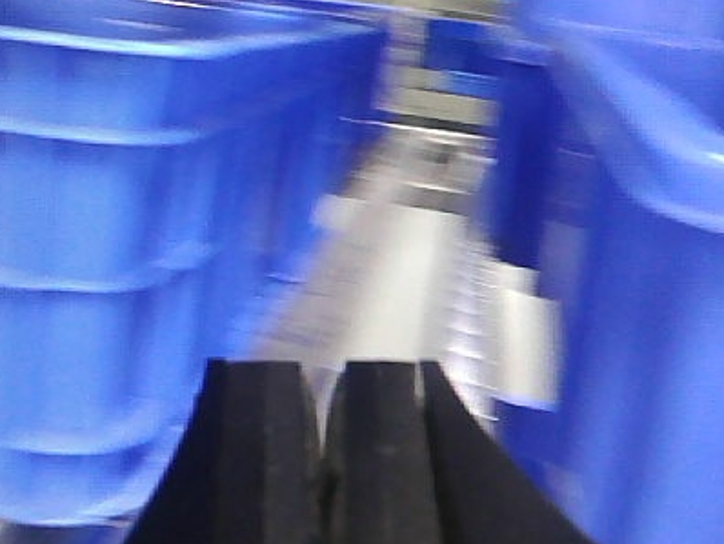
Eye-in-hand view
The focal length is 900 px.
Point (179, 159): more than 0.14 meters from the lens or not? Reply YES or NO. YES
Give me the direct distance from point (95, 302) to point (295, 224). 0.249 meters
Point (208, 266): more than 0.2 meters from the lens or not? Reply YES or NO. YES
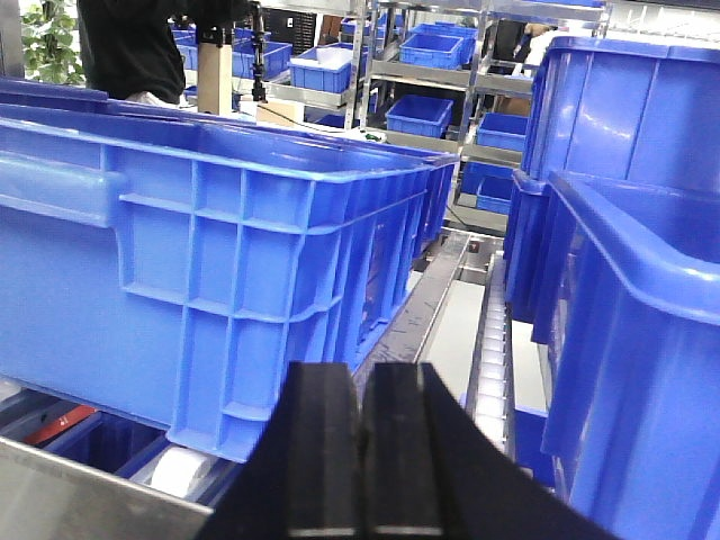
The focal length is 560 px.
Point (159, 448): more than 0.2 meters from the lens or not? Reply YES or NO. YES
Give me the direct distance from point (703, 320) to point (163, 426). 0.267 meters
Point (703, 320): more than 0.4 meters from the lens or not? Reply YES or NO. NO
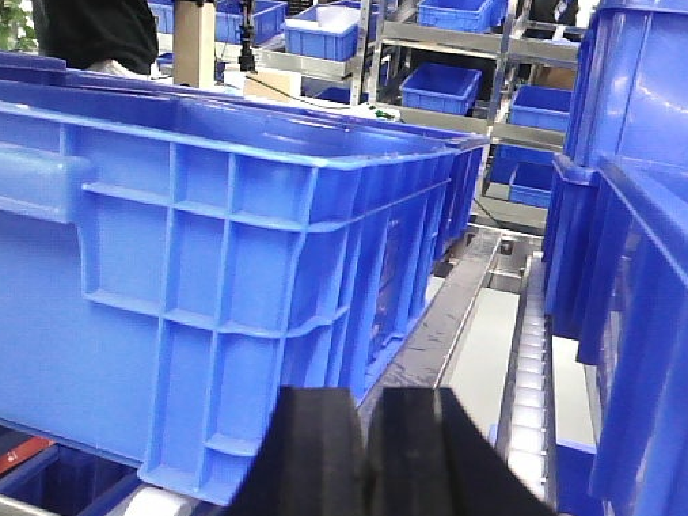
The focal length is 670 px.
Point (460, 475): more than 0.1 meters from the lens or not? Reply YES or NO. NO
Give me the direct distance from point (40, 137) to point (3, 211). 0.044 meters
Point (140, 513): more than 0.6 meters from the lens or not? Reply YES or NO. NO
